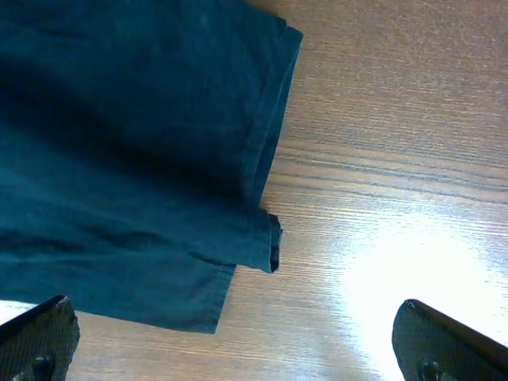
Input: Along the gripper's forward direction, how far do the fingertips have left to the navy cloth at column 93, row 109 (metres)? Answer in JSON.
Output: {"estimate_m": 0.194}
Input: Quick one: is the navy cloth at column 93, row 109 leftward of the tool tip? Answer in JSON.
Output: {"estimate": true}
